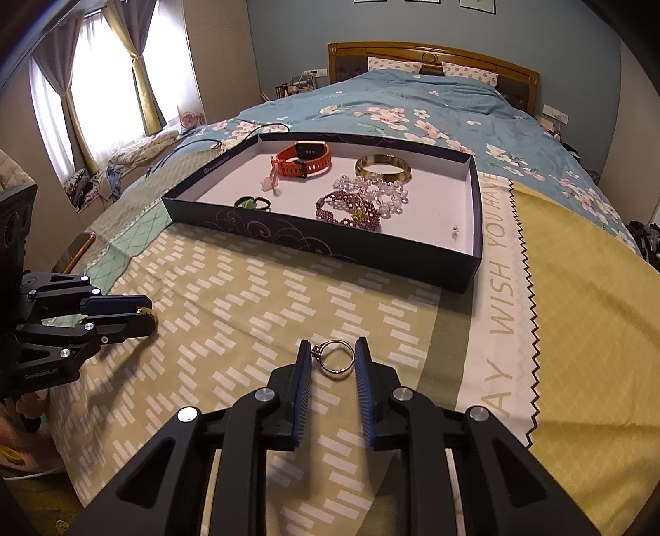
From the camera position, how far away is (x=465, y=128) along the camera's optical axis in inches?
27.22

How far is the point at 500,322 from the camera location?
0.436 feet

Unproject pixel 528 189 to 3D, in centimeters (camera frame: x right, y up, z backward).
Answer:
(23.6, 11.5, -21.9)

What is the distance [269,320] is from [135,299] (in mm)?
109

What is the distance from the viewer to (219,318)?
0.500 ft

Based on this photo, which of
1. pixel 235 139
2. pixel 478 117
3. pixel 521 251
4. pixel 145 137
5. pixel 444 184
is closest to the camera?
pixel 521 251

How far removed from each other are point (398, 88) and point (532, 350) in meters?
1.440

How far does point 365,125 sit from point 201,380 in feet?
1.970

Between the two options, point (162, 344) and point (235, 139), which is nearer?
point (162, 344)

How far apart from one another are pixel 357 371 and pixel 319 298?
62mm

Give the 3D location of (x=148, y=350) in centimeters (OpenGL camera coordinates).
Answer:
(-12.6, -4.5, -13.8)

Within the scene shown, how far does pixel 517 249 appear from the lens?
0.172m

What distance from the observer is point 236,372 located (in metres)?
0.128

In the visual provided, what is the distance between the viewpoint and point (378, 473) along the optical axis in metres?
0.090

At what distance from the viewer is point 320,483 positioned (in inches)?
3.51

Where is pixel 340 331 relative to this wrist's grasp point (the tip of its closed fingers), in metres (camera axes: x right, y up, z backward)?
(0.004, 0.011, -0.012)

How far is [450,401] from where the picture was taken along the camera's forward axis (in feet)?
0.355

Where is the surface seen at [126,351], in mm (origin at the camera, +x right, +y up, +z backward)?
(-151, -49, -137)

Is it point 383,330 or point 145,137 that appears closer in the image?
point 383,330

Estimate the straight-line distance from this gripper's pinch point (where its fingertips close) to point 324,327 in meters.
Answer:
0.020

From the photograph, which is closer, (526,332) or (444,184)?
(526,332)

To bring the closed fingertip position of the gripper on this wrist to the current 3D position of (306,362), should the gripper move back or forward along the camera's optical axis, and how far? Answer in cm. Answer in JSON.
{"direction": "back", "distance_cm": 2.5}

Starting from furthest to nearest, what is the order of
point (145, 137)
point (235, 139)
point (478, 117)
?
point (145, 137), point (478, 117), point (235, 139)

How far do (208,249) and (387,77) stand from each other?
6.287ft

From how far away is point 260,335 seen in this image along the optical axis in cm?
14.3

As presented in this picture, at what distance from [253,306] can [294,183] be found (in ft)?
0.518

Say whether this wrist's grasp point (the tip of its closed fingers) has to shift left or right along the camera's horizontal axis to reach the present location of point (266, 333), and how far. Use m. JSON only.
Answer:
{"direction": "left", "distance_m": 0.039}
